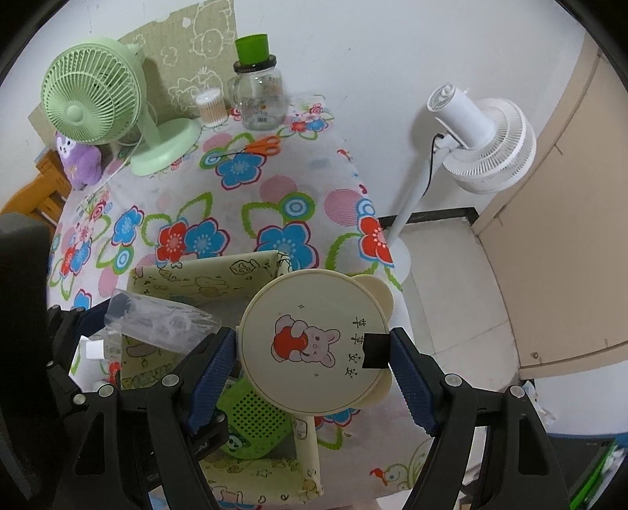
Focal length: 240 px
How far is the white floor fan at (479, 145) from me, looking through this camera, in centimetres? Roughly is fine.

41

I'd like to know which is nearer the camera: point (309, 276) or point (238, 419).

point (309, 276)

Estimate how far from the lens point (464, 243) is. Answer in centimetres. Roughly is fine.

112

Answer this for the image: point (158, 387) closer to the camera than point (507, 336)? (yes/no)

Yes

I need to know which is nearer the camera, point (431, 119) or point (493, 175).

point (493, 175)

